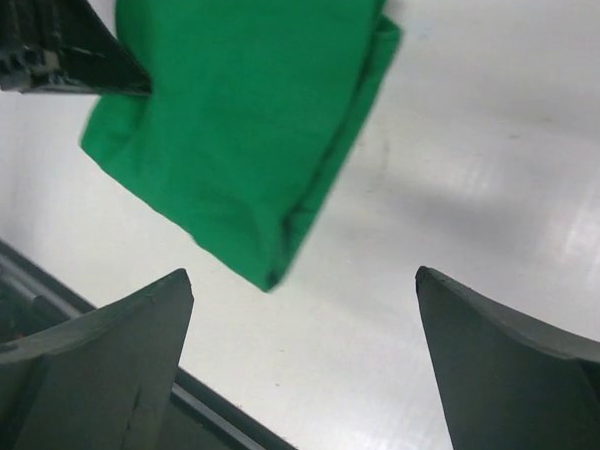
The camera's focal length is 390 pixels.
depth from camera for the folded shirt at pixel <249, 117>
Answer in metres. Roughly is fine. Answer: 0.27 metres.
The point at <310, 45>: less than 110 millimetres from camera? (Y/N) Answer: N.
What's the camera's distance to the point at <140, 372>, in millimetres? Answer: 103 millimetres.
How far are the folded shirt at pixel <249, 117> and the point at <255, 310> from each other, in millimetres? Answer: 143 millimetres.
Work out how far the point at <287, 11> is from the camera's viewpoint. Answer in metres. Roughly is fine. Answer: 0.25 metres.
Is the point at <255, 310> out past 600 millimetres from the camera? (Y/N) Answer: N.
